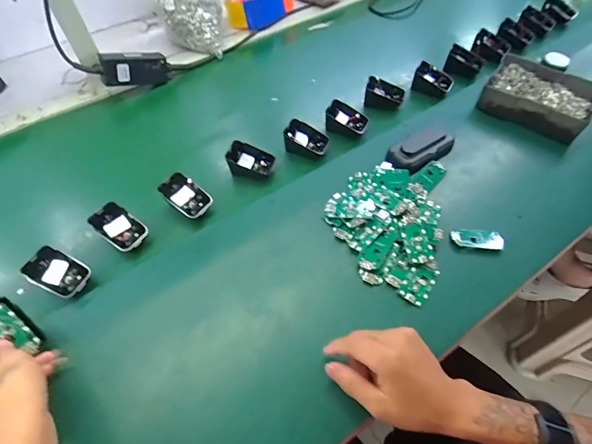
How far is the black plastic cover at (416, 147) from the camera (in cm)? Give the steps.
Endpoints: (393, 167), (451, 135)
True size ≈ 10.1 cm
Size in pixels = √((451 − 393)² + (167 − 135)²) = 66 px
Focal length ≈ 360 px
Depth = focal length × true size / size in pixels = 360 × 10.1 / 66 = 55.1 cm
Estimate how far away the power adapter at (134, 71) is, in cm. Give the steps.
Endpoints: (101, 70), (169, 69)
True size ≈ 12.4 cm
Size in pixels = √((169 − 101)² + (70 − 69)²) = 68 px
Depth = focal length × true size / size in pixels = 360 × 12.4 / 68 = 65.6 cm
